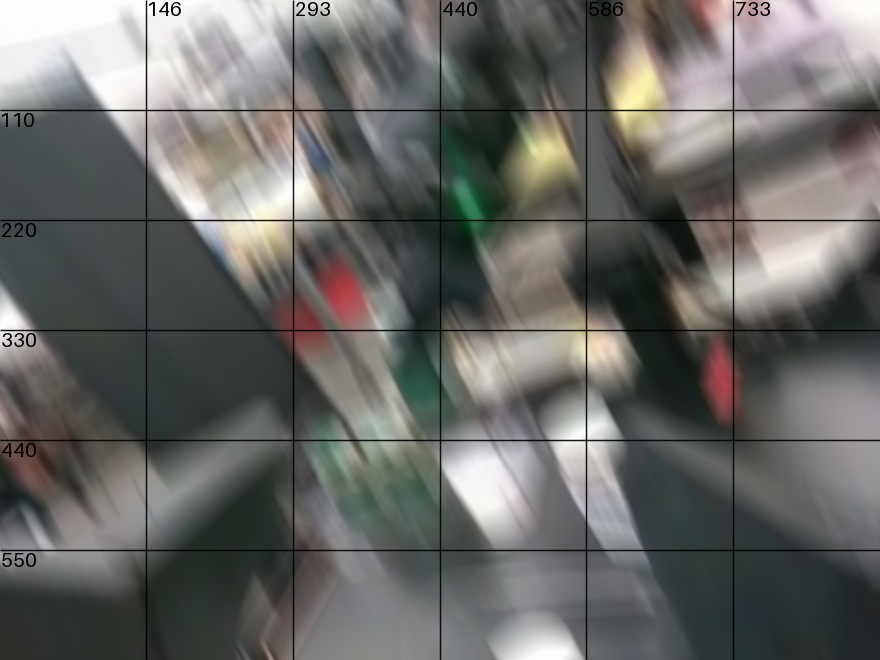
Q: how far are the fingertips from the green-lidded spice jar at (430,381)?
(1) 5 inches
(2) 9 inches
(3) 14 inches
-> 3
